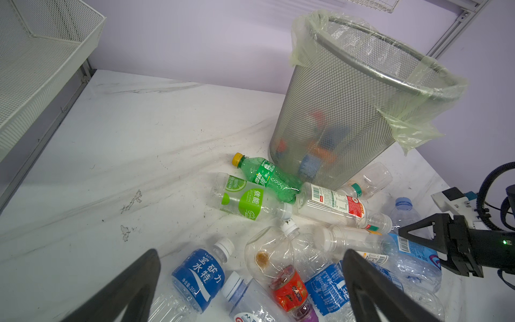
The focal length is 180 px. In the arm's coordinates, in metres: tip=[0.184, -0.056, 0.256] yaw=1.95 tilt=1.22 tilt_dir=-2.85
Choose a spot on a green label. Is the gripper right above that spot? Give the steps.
Green label: at (244, 201)
Going straight down, the gripper lands at: (212, 312)
Gap right in the picture ≈ 0.034 m
Gap up in the picture ≈ 0.144 m
Picture right, in the arm's axes = (cos(yaw), sin(yaw)) = (cos(1.95), sin(1.95)) = (-0.370, 0.929)
Picture up, in the arm's axes = (-sin(yaw), cos(yaw)) = (-0.929, -0.370)
Move = gap right · picture right + gap up · picture up = 0.034 · (-0.370, 0.929) + 0.144 · (-0.929, -0.370) = (-0.146, -0.022) m
Goal = tip + move = (0.184, -0.056) + (-0.146, -0.022) = (0.038, -0.078) m
Length of the move = √((-0.146)² + (-0.022)²) = 0.148 m
Lined up (within 0.02 m)? 0.148 ≥ 0.02, so no
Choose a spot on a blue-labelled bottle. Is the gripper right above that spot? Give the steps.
Blue-labelled bottle: at (197, 275)
Going straight down, the gripper lands at: (212, 312)
Gap right in the picture ≈ -0.028 m
Gap up in the picture ≈ 0.032 m
Picture right, in the arm's axes = (cos(yaw), sin(yaw)) = (cos(1.95), sin(1.95)) = (-0.370, 0.929)
Picture up, in the arm's axes = (-sin(yaw), cos(yaw)) = (-0.929, -0.370)
Move = gap right · picture right + gap up · picture up = -0.028 · (-0.370, 0.929) + 0.032 · (-0.929, -0.370) = (-0.019, -0.038) m
Goal = tip + move = (0.184, -0.056) + (-0.019, -0.038) = (0.165, -0.094) m
Length of the move = √((-0.019)² + (-0.038)²) = 0.042 m
Lined up (within 0.02 m)? 0.042 ≥ 0.02, so no
